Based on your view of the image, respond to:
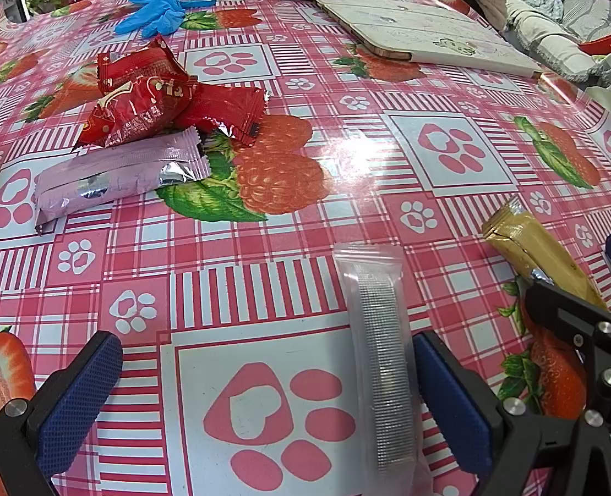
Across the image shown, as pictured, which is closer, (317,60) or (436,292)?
(436,292)

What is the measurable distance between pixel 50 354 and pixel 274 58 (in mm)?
241

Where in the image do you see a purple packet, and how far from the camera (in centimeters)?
(118, 182), 13.1 centimeters

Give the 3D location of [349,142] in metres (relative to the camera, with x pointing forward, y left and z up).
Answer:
(0.174, -0.025, 0.056)

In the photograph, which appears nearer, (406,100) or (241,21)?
(406,100)

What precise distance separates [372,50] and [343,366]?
253 mm

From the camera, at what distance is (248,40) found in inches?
9.80

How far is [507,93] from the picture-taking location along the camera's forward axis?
25.1 cm

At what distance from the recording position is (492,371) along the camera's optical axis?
0.11m

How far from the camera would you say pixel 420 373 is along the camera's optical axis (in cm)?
10.3

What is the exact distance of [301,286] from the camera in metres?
0.12

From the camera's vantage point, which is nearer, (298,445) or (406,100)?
(298,445)

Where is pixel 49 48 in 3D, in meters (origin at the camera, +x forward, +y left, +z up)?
(0.261, 0.294, 0.240)

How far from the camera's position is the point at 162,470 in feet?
0.27

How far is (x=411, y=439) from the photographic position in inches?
3.70

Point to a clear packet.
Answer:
(382, 380)

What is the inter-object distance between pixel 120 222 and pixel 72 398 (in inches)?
3.43

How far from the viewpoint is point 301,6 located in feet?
1.07
